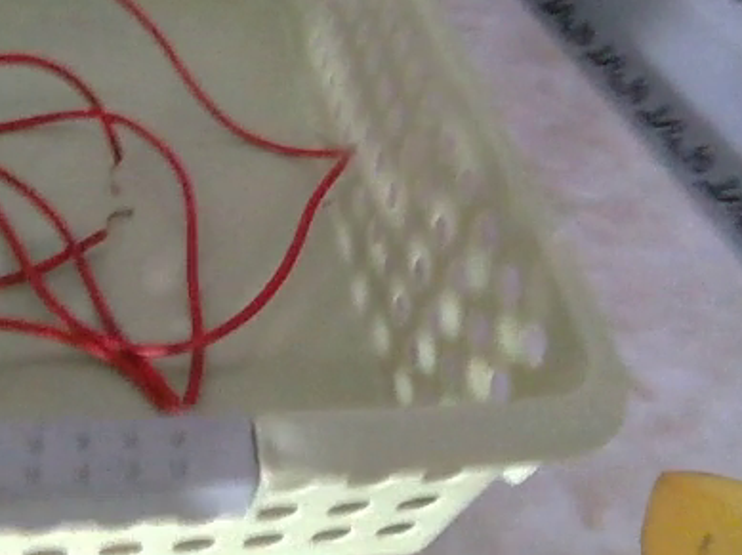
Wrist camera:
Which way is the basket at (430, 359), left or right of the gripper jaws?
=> right
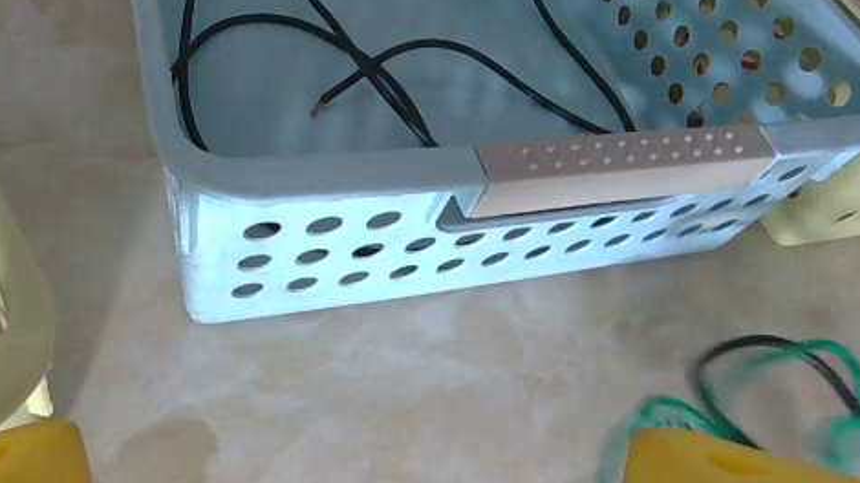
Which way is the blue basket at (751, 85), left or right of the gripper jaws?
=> right
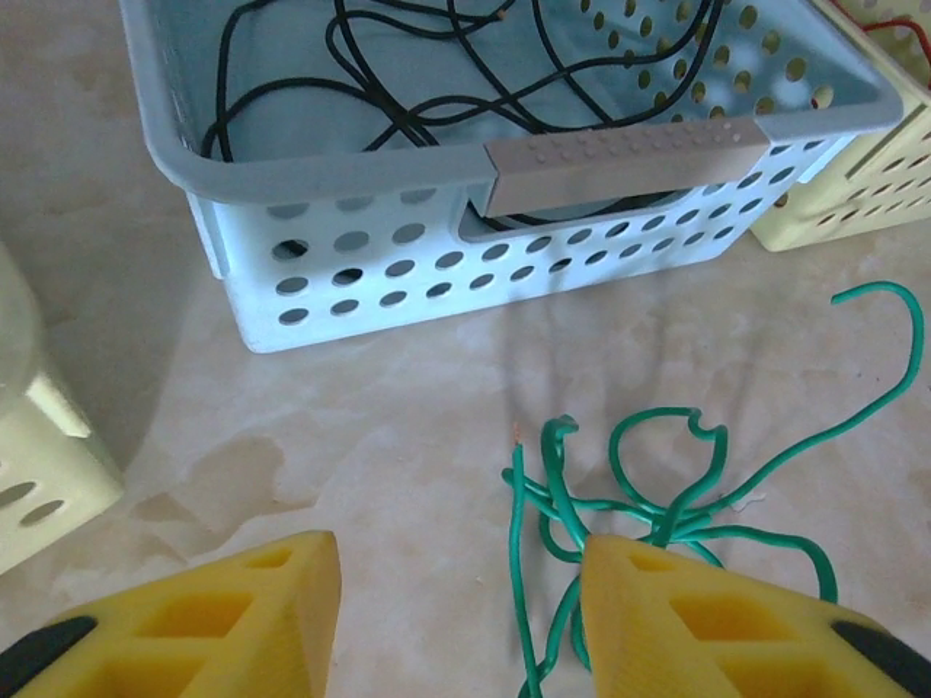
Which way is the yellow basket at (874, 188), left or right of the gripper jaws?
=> right
